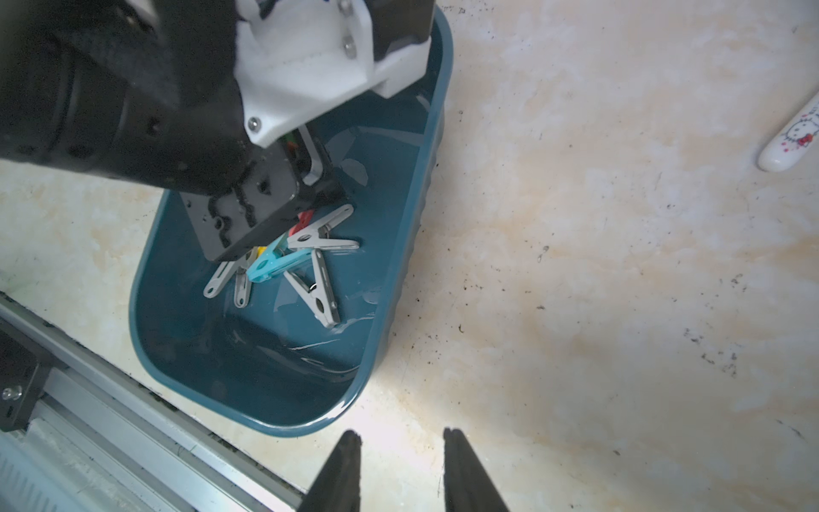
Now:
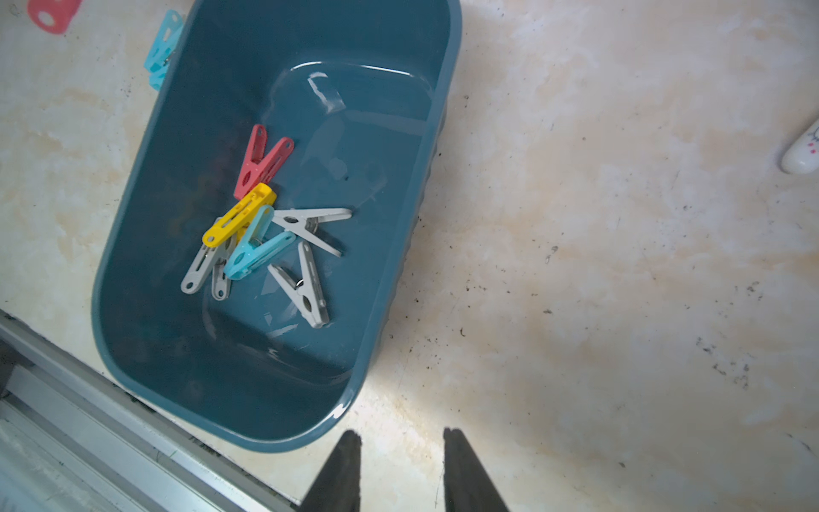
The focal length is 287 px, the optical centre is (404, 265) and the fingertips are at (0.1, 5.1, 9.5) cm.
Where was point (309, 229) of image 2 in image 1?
[322, 237]
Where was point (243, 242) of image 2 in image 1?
[267, 250]
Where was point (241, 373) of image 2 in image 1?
[258, 370]
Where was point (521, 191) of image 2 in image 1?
[513, 196]
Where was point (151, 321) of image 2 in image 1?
[178, 324]
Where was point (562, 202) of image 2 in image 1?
[552, 205]
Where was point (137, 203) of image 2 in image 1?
[168, 217]
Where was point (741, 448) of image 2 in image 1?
[732, 435]
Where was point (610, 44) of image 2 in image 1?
[593, 59]
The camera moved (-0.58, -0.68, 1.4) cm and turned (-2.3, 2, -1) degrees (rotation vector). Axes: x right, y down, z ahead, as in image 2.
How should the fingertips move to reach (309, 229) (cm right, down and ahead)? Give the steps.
In image 1: (322, 237)
Lens distortion: small
With the camera's turn undone = (322, 237) rotated by (2.3, -2, 1) degrees = (311, 223)
Shift in y = 223 − 229 = -6 px, too small to triangulate
Depth ≈ 20.0 cm
Right of the camera ≈ -6.6 cm
Down from the camera ≈ -2.3 cm
Offset = (right, down, depth) − fingertips = (-6.6, -2.3, 20.0) − (0.1, 5.1, 9.5) = (-6.7, -7.4, 10.5) cm
Between the fingers? no
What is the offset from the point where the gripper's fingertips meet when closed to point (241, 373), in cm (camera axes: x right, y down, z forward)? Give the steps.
In image 1: (258, 370)
Lens distortion: small
With the camera's turn undone = (258, 370) rotated by (2.3, -2, 1) degrees = (246, 356)
Shift in y = 356 − 373 = -17 px
Pixels from centre = 356 − 265 = 91 px
Depth = (focal length × move down − pixels from centre × move ahead) ÷ shift = (287 × (-0.68) − 91 × 1.4) ÷ (-17) = (-195.16 − 127.4) ÷ (-17) = -322.56 ÷ (-17) = 19.0 cm
Right of the camera ≈ -10.9 cm
Down from the camera ≈ 6.6 cm
Offset = (right, down, depth) − fingertips = (-10.9, 6.6, 19.0) − (0.1, 5.1, 9.5) = (-11.0, 1.5, 9.5) cm
Between the fingers? no
